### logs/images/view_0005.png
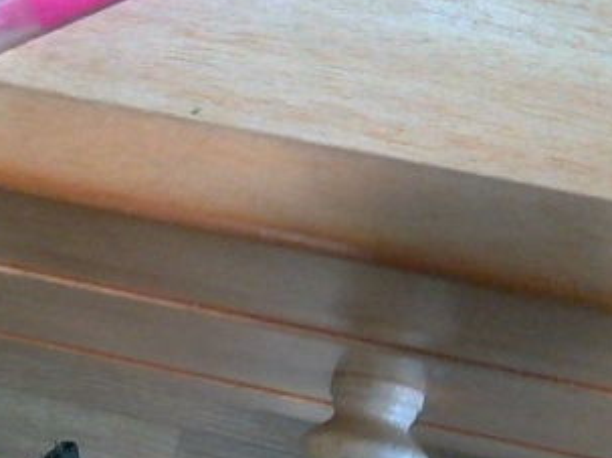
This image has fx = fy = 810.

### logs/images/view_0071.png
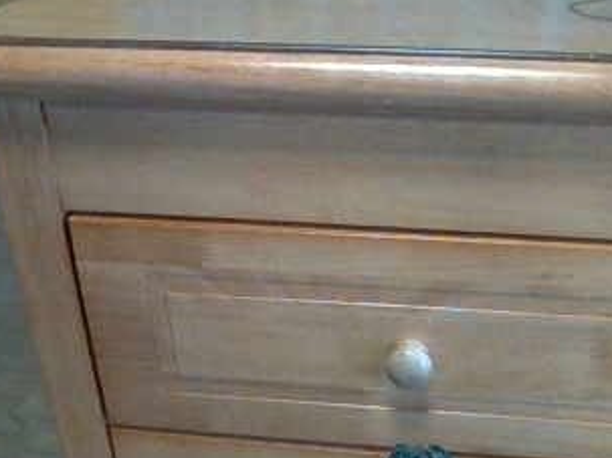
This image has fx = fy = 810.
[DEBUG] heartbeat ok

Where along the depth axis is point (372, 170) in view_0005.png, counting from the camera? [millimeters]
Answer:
around 91 millimetres
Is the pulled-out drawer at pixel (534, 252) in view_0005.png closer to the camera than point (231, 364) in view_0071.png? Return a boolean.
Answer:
true
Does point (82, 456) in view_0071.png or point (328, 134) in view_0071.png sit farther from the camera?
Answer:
point (82, 456) in view_0071.png
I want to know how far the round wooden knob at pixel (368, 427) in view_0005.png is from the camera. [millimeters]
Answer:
around 144 millimetres
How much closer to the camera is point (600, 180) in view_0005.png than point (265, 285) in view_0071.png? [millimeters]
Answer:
232 millimetres
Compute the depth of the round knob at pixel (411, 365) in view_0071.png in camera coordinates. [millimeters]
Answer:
around 425 millimetres
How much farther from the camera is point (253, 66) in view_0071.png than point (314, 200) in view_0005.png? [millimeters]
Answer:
281 millimetres
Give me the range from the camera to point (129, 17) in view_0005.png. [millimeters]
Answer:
around 230 millimetres
